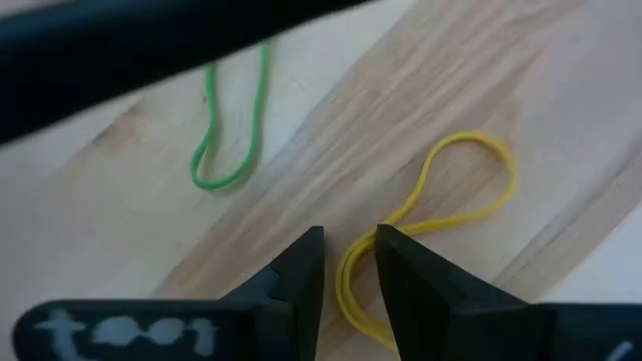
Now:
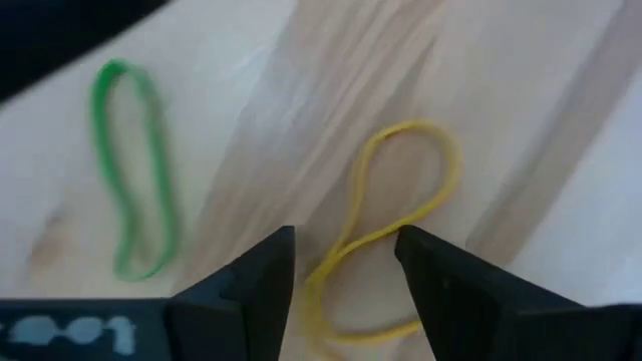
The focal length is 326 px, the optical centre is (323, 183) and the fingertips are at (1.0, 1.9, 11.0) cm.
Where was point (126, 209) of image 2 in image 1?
[212, 119]
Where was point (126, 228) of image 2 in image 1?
[207, 135]
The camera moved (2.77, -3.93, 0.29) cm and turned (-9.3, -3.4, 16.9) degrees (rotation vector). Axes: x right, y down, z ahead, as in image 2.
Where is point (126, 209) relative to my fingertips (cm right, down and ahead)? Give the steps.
Match in image 1: (212, 119)
Lens distortion: small
Corrected for the turn = (212, 119) rotated by (9.3, 3.4, -16.9) degrees = (208, 98)
Disparity in y = 98 − 209 = -111 px
Pixels from centre = 98 − 183 = -85 px
Depth = (focal length × move down − pixels from centre × move ahead) / disparity = (326 × (-3.93) − (-85) × 0.29) / (-111) = (-1281.18 − (-24.65)) / (-111) = -1256.53 / (-111) = 11.3 cm
Right of the camera = (x − centre x) × depth / focal length = (126 − 323) × 11.3 / 326 = -6.8 cm
Down from the camera = (y − centre y) × depth / focal length = (209 − 183) × 11.3 / 326 = 0.9 cm
Offset = (right, down, depth) − fingertips = (-6.8, 0.9, 11.3) − (1.0, 1.9, 11.0) = (-7.8, -1.0, 0.3) cm
Would the fingertips close on that exact spot? no
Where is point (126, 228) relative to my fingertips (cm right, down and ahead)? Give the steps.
Match in image 1: (207, 135)
Lens distortion: small
Corrected for the turn = (207, 135) rotated by (9.3, 3.4, -16.9) degrees = (208, 115)
Disparity in y = 115 − 228 = -113 px
Pixels from centre = 115 − 183 = -68 px
Depth = (focal length × move down − pixels from centre × move ahead) / disparity = (326 × (-3.93) − (-68) × 0.29) / (-113) = (-1281.18 − (-19.72)) / (-113) = -1261.46 / (-113) = 11.2 cm
Right of the camera = (x − centre x) × depth / focal length = (126 − 323) × 11.2 / 326 = -6.8 cm
Down from the camera = (y − centre y) × depth / focal length = (228 − 183) × 11.2 / 326 = 1.5 cm
Offset = (right, down, depth) − fingertips = (-6.8, 1.5, 11.2) − (1.0, 1.9, 11.0) = (-7.8, -0.4, 0.2) cm
Would the fingertips close on that exact spot? no
